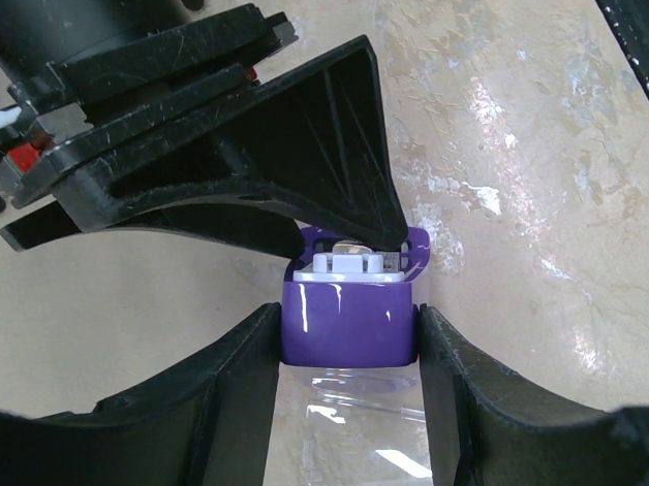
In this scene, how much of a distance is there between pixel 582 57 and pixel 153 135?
343mm

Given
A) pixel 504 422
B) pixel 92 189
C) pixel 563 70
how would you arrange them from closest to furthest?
pixel 504 422 → pixel 92 189 → pixel 563 70

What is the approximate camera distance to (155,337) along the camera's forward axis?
1.149 feet

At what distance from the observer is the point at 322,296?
0.419 ft

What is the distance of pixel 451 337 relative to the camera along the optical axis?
0.362 feet

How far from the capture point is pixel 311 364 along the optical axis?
0.418 ft

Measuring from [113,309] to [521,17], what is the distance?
1.287 feet

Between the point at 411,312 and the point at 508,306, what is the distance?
0.683ft

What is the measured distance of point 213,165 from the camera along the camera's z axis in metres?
0.118

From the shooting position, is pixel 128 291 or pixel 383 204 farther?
pixel 128 291

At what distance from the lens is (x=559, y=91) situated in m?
0.320

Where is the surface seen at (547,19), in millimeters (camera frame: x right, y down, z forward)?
(175, -176, 330)

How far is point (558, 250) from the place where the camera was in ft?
0.996

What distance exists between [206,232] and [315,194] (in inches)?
3.00

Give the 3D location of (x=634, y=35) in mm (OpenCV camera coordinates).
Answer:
(236, -159, 313)

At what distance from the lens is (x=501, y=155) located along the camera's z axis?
321 mm

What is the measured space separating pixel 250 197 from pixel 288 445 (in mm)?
248

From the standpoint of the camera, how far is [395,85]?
0.345 m

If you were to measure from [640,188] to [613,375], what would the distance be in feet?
0.447

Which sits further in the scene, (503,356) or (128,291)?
(128,291)

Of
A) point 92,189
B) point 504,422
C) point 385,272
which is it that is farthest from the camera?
point 385,272

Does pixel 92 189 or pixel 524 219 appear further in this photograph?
pixel 524 219

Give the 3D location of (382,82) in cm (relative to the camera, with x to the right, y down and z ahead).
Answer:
(4.6, -12.7, 34.7)
